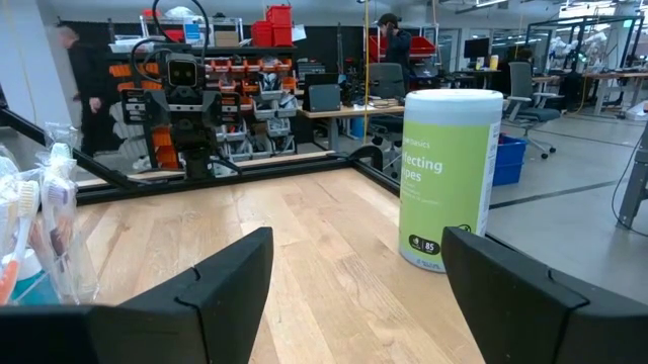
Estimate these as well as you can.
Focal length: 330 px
does the point at (319, 279) sit closer to the lens than the point at (196, 115) does
True or false?
True

does the point at (345, 62) sit closer to the lens than the point at (529, 169) does
True or false?
False

does the point at (105, 218) sit closer to the lens than the point at (600, 143) does
True or false?
True

Tell me how far it is between the point at (196, 115) and the point at (319, 279).
0.35 m

How far is the point at (606, 131) from me, looking through this camera?
4.65 m

How far do you reckon the point at (606, 131) is from the point at (600, 143)?
0.76 m

Estimate the distance that separates the point at (345, 62) and the point at (105, 218).
3.94 m

